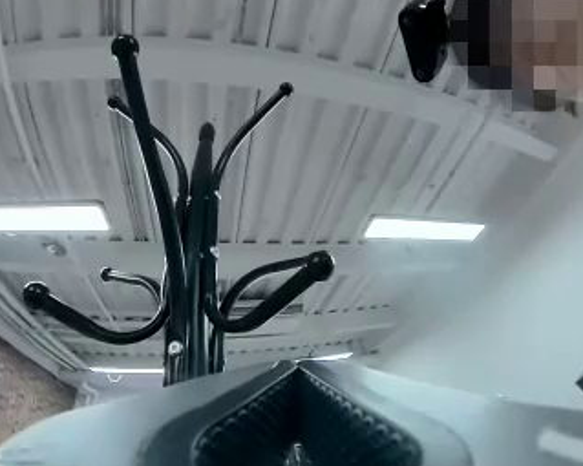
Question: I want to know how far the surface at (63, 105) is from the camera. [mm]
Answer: about 1348 mm

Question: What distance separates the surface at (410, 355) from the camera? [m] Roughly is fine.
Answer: about 4.17 m

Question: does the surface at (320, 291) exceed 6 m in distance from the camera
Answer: no

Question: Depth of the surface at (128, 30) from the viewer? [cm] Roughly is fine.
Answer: about 116 cm

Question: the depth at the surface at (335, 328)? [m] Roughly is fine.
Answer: about 4.27 m

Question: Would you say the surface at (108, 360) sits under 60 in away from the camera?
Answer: no

